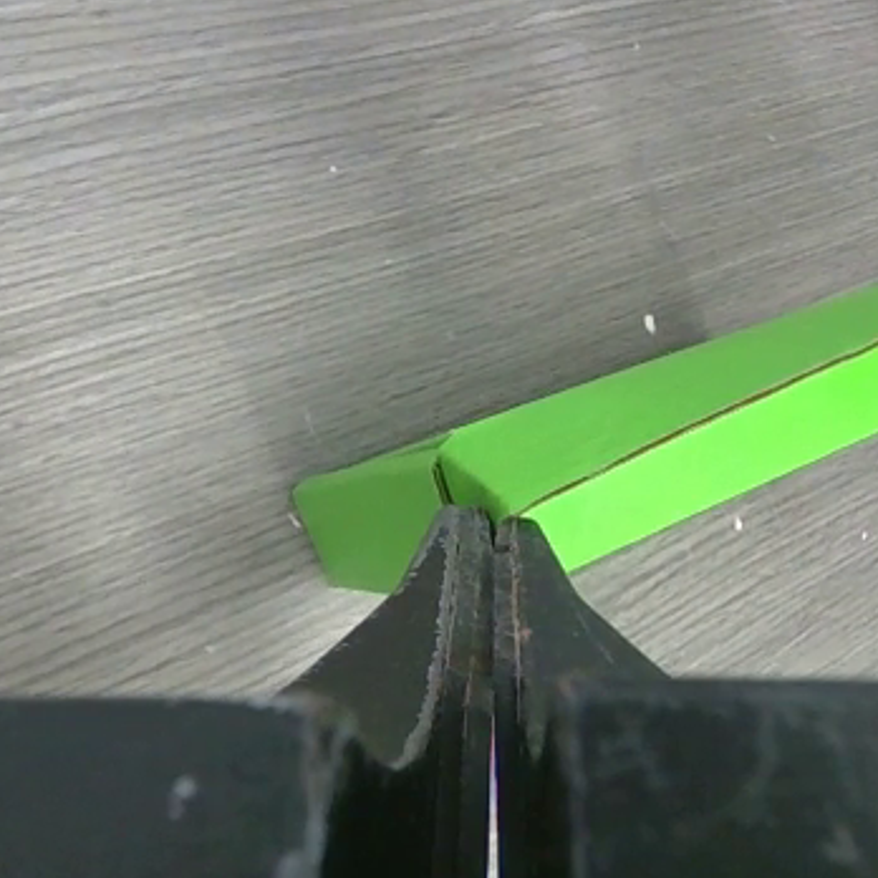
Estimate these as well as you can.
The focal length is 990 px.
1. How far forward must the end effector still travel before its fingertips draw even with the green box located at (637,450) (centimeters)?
1.1 centimetres
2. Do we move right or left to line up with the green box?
right
